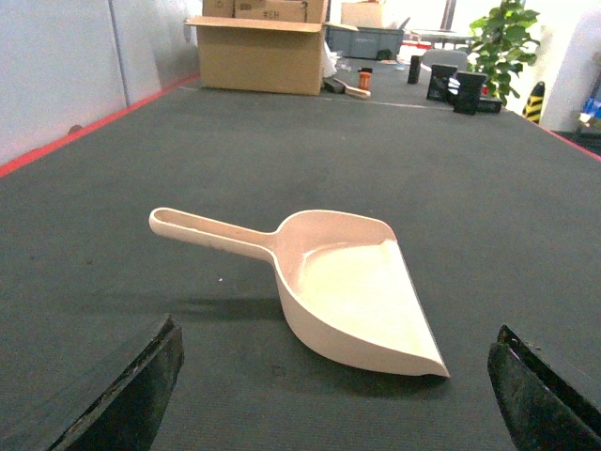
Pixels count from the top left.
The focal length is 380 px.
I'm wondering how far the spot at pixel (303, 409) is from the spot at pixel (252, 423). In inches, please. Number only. 1.7
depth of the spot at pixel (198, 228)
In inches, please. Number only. 15.2
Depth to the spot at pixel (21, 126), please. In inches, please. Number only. 30.3
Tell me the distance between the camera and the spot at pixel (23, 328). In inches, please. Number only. 14.5
